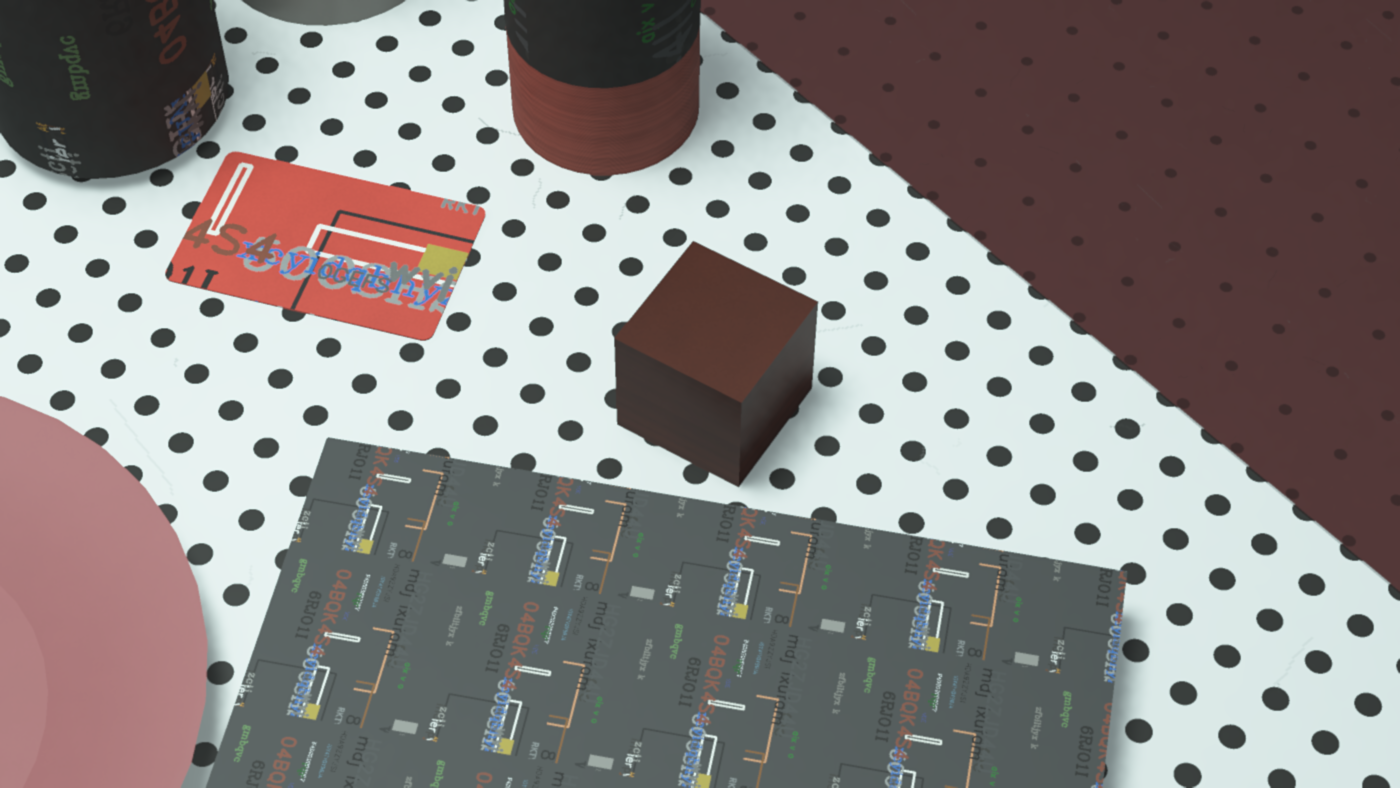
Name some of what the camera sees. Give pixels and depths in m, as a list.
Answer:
- cube [715, 362]: 0.704 m

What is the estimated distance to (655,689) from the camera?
665 millimetres

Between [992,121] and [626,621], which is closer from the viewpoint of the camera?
[626,621]

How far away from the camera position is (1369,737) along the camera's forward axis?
2.243ft

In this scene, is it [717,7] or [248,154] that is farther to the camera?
[717,7]

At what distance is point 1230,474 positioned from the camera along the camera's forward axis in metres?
0.733

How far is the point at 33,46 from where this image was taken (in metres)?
0.742

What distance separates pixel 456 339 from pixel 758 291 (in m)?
0.099

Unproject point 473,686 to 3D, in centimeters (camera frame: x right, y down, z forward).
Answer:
(-5.9, 7.6, 66.5)

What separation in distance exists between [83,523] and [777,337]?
0.652 ft

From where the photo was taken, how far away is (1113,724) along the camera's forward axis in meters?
0.685

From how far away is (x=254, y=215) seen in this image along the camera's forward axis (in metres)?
0.787

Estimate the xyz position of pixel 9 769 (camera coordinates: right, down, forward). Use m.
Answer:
(-0.182, 0.099, 0.671)

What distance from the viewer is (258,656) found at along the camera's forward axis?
2.198ft

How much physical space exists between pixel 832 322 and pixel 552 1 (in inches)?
4.97

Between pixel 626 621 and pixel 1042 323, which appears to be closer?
pixel 626 621

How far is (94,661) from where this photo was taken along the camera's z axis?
68.4 cm

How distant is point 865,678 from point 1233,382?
1.270m
